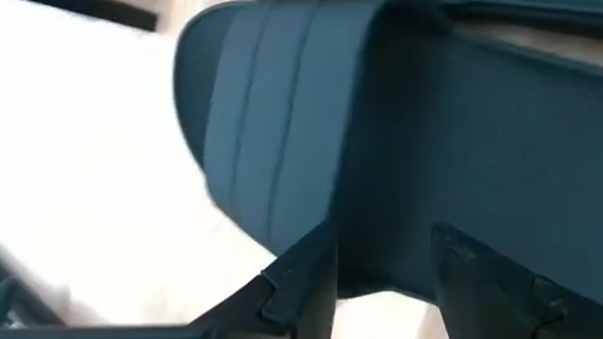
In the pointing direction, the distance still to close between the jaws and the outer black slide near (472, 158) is 24 millimeters.
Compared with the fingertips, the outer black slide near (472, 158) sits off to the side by 28 millimeters to the right.
